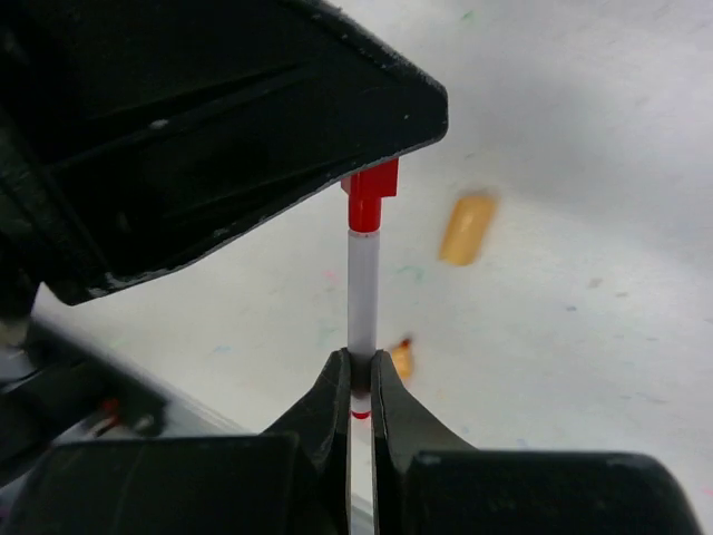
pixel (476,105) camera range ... 9.4 in
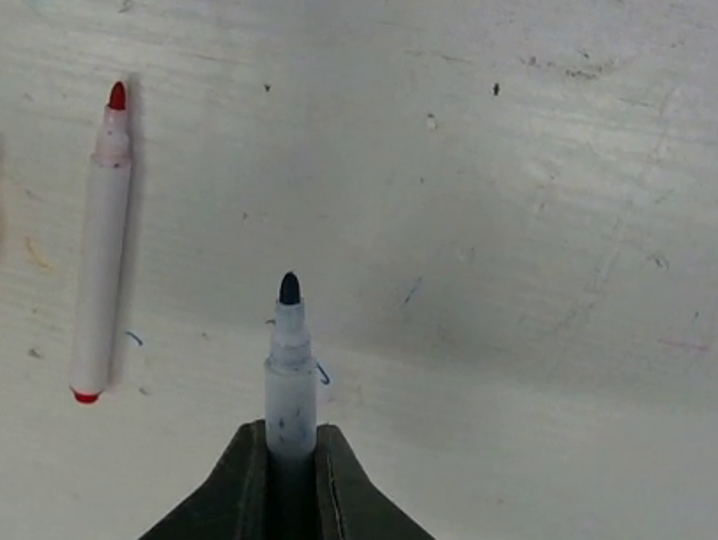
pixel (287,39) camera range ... 5.6 in
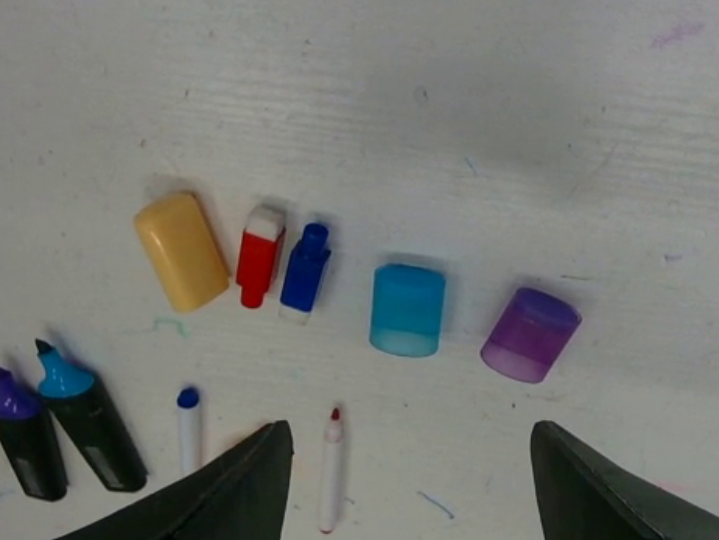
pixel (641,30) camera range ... 6.6 in
